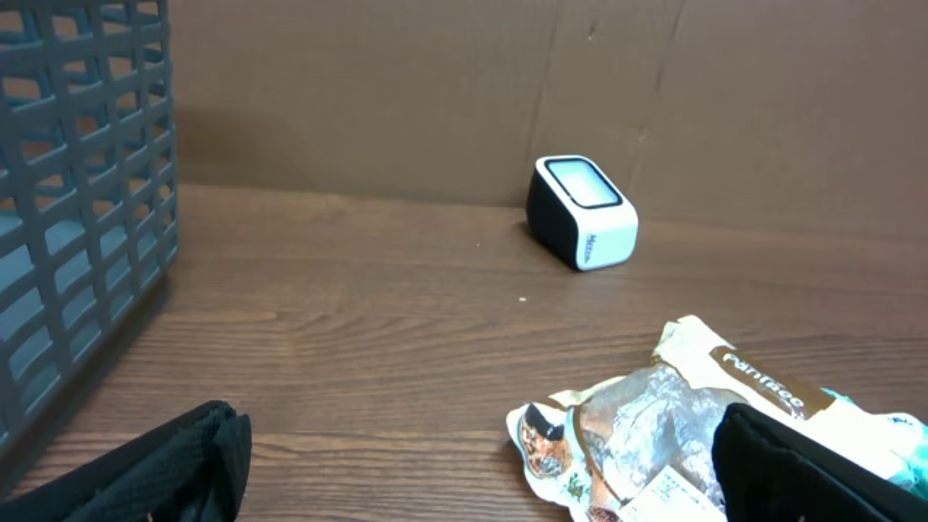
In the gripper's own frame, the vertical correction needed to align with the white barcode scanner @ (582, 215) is 4 inches down.
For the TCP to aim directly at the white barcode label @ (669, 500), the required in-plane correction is 4 inches to the right and 6 inches down.
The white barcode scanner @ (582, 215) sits 17 inches from the gripper's fingertips.
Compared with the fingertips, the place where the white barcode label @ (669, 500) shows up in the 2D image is lower.
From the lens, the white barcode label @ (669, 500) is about 10 inches away.
